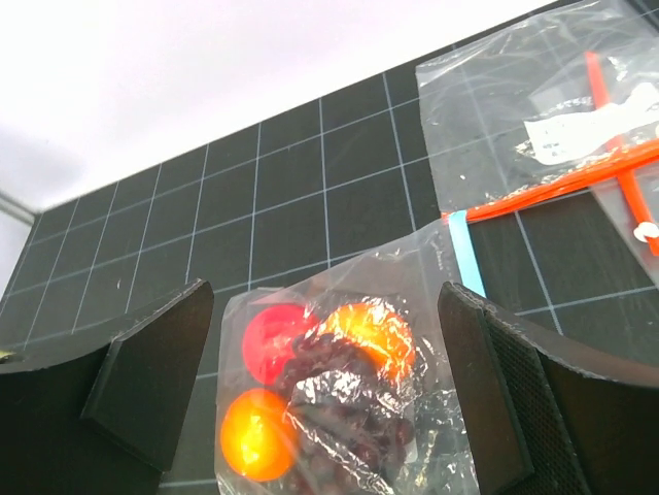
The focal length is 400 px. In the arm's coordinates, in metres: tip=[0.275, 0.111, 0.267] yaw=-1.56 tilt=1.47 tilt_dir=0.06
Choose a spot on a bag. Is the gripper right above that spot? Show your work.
Bag: pixel (412, 454)
Spot straight below the gripper: (455, 418)
Gap right in the picture ≈ -0.038 m
Gap up in the picture ≈ -0.027 m
Picture right, in the arm's axes = (cos(yaw), sin(yaw)) = (cos(-1.56), sin(-1.56)) = (0.011, -1.000)
Picture up, in the arm's axes = (-sin(yaw), cos(yaw)) = (1.000, 0.011)
Move = gap right × picture right + gap up × picture up = -0.038 × (0.011, -1.000) + (-0.027) × (1.000, 0.011) = (-0.027, 0.038) m
New position = tip + move = (0.275, 0.111) + (-0.027, 0.038) = (0.248, 0.149) m
Length of the move = √((-0.027)² + 0.038²) = 0.047 m
Lined up (within 0.02 m)? 0.047 ≥ 0.02, so no
